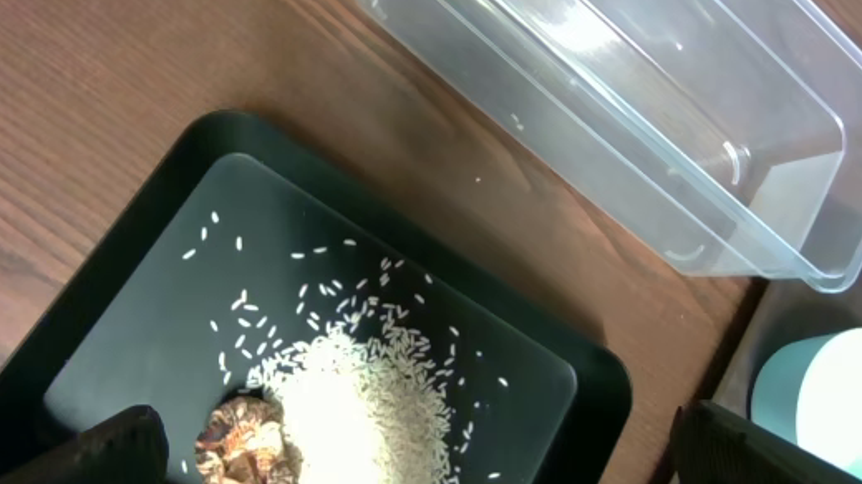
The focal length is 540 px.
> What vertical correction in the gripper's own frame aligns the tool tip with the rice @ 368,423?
Down by 14.2 centimeters
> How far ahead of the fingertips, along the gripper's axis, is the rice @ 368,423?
14.5 centimeters
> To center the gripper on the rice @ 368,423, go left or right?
Left
